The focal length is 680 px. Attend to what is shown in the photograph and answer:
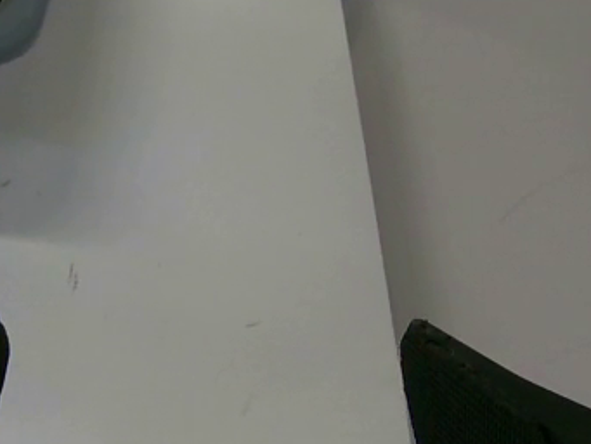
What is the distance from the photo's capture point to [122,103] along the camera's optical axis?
0.490 m

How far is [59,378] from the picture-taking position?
370mm

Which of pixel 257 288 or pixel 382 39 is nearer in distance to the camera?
pixel 257 288

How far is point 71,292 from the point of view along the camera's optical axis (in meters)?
0.399

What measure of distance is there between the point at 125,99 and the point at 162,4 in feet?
0.372

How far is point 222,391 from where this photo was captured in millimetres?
413

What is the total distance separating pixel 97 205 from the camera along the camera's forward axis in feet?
1.436

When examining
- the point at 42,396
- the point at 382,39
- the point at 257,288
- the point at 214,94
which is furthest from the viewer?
the point at 382,39

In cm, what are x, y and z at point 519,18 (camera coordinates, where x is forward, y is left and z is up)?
(47.7, -14.9, 13.6)

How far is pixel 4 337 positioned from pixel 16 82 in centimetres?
36.0

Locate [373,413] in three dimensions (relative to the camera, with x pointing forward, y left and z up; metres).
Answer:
(0.456, -0.051, -0.128)

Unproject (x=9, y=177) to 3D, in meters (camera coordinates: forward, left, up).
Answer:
(0.418, 0.182, 0.028)

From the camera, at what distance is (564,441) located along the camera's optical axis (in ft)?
0.274

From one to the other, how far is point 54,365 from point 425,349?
0.295 meters

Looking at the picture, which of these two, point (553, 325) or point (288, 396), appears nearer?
point (553, 325)

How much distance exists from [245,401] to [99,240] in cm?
13.7

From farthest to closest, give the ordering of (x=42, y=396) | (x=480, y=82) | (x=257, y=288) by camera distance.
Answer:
1. (x=480, y=82)
2. (x=257, y=288)
3. (x=42, y=396)

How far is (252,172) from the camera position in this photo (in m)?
0.512

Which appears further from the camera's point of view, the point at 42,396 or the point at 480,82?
the point at 480,82

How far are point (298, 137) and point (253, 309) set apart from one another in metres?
0.163

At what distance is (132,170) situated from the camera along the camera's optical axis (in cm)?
46.4

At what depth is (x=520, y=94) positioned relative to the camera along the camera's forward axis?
463 mm

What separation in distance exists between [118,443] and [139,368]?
0.046m
